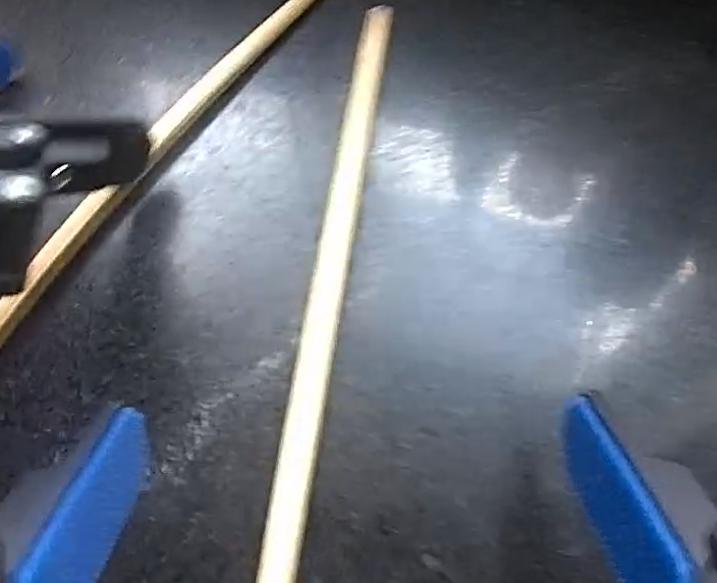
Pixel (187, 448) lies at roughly 13.9 centimetres from the camera.
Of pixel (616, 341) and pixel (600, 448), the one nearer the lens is pixel (600, 448).
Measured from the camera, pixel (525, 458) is 13.6 centimetres away.
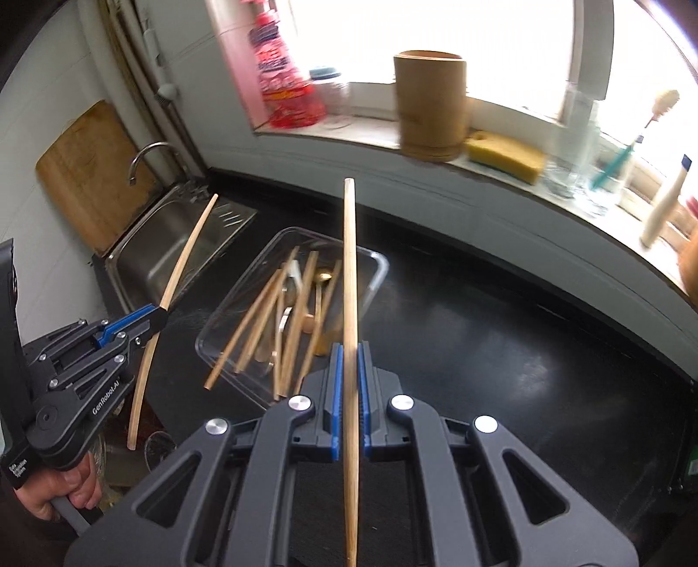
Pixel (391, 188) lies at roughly 39.5 centimetres from the camera.
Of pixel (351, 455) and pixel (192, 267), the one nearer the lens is pixel (351, 455).
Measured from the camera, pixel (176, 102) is 49.5 centimetres away.
